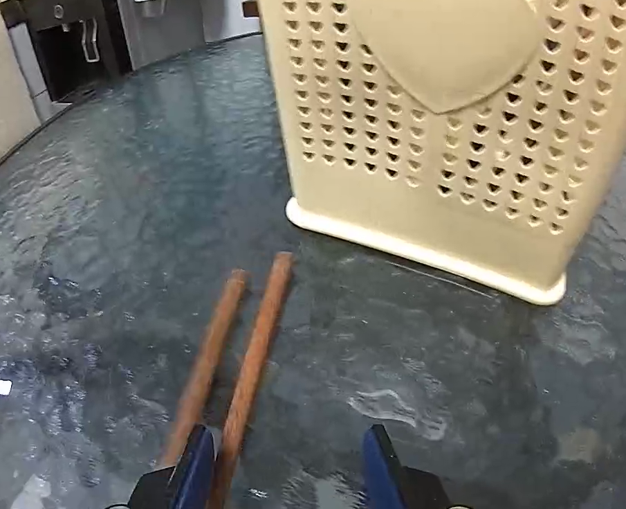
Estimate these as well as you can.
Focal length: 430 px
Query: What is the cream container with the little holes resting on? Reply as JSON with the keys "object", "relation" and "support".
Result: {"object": "cream container", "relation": "on", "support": "dark tabletop"}
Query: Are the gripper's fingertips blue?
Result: Yes, dark blue.
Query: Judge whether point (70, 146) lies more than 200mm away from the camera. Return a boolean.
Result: True
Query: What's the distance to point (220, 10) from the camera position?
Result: 878mm or so.
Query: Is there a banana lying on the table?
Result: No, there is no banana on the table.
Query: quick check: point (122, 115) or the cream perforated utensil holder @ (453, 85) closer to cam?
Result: I'd say the cream perforated utensil holder @ (453, 85).
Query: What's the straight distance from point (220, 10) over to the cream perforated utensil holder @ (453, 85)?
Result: It comes to 956mm.
